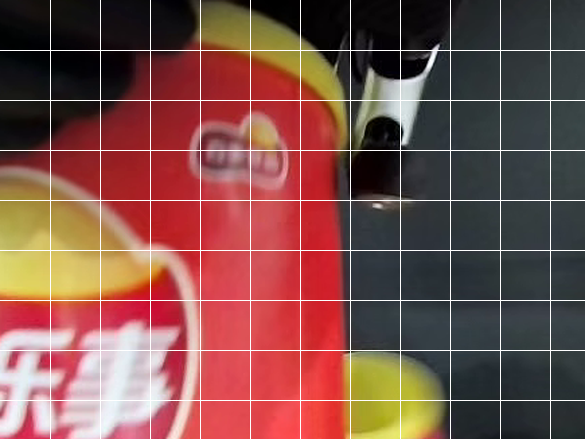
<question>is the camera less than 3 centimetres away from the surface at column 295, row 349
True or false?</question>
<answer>false</answer>
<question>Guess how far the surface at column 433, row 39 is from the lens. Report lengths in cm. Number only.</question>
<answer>8.3</answer>
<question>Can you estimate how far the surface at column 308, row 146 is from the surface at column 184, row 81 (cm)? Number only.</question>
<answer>2.3</answer>
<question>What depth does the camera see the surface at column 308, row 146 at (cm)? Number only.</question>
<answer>7.4</answer>
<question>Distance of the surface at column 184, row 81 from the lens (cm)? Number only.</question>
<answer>6.3</answer>
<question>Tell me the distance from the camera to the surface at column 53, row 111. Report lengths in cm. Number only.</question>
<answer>5.5</answer>
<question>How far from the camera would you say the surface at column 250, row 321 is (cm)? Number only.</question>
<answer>6.3</answer>
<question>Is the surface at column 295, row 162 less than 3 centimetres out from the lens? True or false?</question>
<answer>false</answer>
